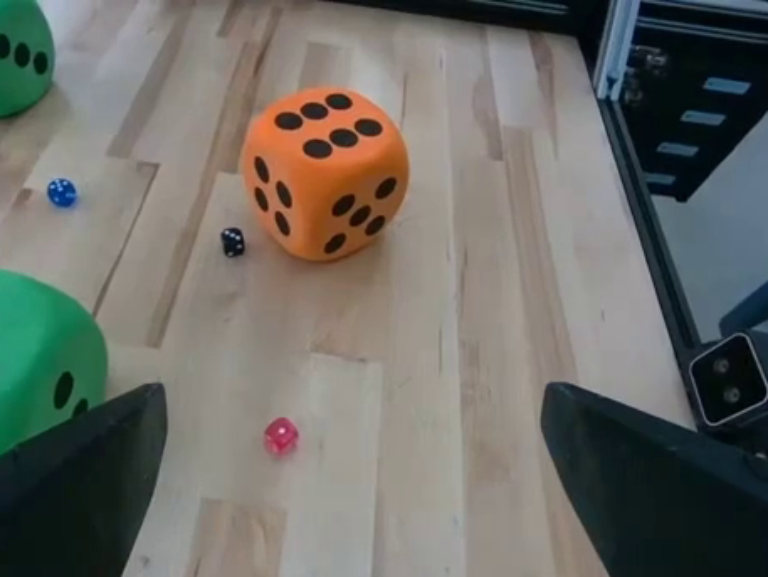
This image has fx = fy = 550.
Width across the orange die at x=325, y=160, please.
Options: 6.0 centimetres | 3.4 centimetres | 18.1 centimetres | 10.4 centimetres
10.4 centimetres
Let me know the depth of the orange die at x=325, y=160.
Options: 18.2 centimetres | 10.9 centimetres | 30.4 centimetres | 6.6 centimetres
30.4 centimetres
